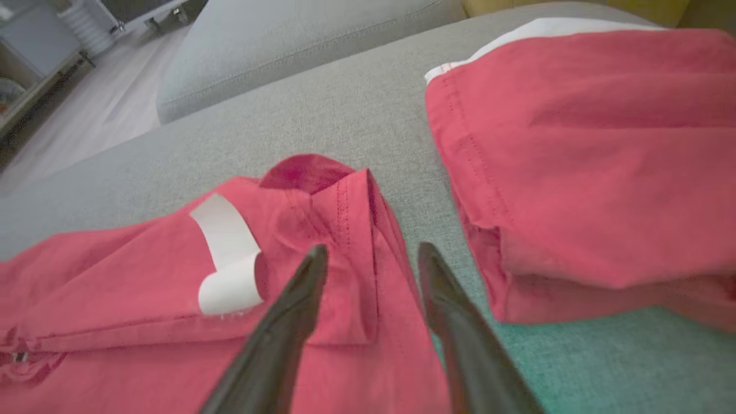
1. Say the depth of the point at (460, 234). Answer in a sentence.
Relative to the camera, the point at (460, 234) sits at a depth of 14.1 centimetres.
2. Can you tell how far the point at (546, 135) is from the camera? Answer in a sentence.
As far as I can tell, the point at (546, 135) is 11.3 centimetres from the camera.
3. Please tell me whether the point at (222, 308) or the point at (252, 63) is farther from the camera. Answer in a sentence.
In this photo, of the point at (222, 308) and the point at (252, 63), the more distant one is the point at (252, 63).
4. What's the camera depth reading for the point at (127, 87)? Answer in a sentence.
The point at (127, 87) lies at roughly 163.2 centimetres from the camera.
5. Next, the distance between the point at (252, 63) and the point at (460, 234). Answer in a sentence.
The distance from the point at (252, 63) to the point at (460, 234) is 45.2 centimetres.
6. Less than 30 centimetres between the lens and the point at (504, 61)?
yes
